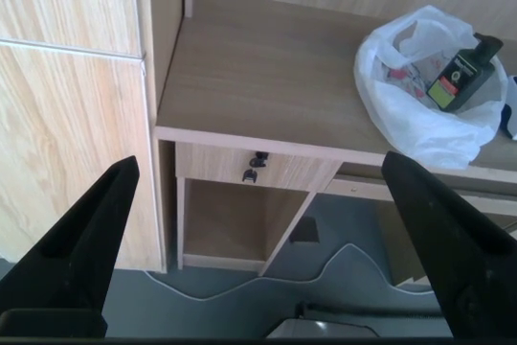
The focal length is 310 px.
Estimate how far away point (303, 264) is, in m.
1.134
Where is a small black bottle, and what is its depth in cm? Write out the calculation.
Position in the image: (469, 70)
Edges: (453, 58), (481, 84)
Apparent size = sqrt((481 - 453)**2 + (84 - 58)**2) = 38 px
Actual size ~ 6.7 cm
Distance = focal length * actual size / apparent size = 310 * 6.7 / 38 = 54.7 cm
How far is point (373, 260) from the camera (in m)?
1.177
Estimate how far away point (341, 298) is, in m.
1.082
